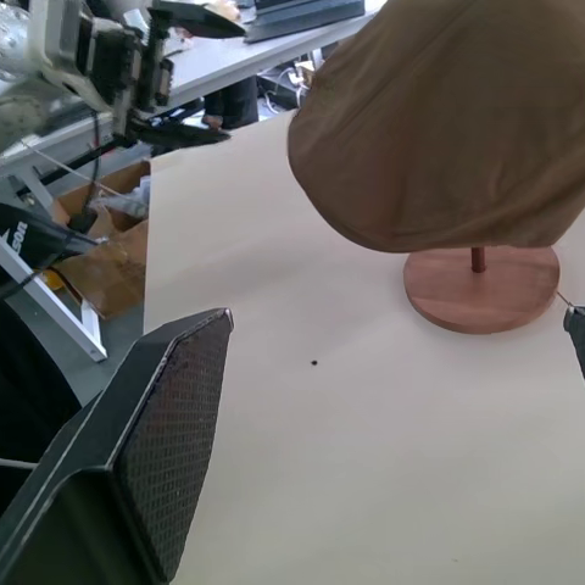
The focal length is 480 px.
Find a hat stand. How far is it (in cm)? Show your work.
Position in the image: (494, 295)
Opposite edges: (406, 290), (556, 290)
Size in the image = 556 - 406 = 150 px
True size: about 12.9 cm
Distance from the camera = focal length * true size / size in the image = 480 * 12.9 / 150 = 41.3 cm
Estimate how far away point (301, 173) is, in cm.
33.8
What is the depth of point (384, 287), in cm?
47.0
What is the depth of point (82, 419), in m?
0.064
